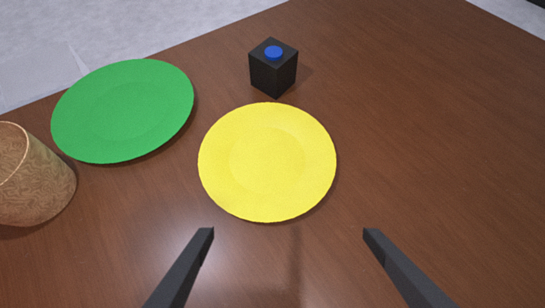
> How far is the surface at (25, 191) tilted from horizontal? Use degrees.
87 deg.
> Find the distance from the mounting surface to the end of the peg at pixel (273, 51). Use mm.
6 millimeters.
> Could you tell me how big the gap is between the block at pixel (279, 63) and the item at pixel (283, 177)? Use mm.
21 millimeters.
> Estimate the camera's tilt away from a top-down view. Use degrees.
31 deg.
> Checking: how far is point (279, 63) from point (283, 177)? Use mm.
193 millimeters.
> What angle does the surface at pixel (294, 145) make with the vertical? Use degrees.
90 deg.
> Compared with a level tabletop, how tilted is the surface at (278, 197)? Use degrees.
20 deg.
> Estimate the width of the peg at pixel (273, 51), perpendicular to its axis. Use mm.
31 millimeters.
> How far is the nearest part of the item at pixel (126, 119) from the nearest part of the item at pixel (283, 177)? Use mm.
46 millimeters.
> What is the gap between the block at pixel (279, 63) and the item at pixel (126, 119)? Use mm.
110 millimeters.
